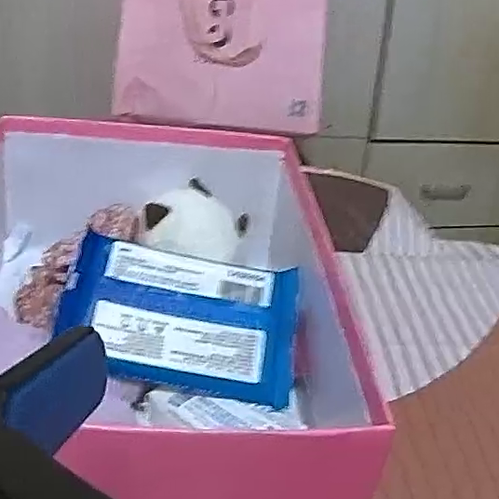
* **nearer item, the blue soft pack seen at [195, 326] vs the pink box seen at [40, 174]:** the blue soft pack
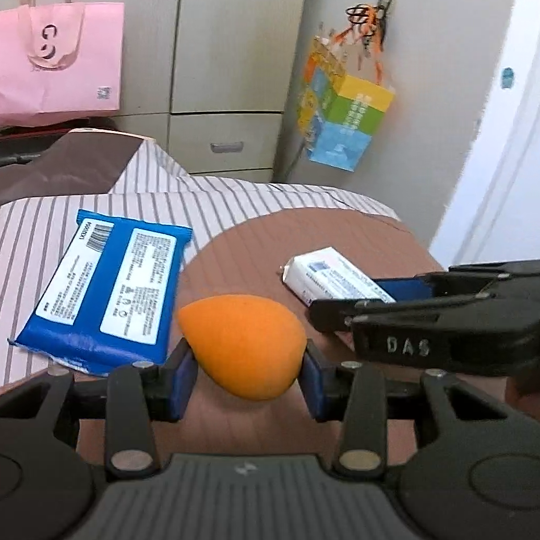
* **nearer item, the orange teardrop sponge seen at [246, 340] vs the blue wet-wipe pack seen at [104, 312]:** the orange teardrop sponge
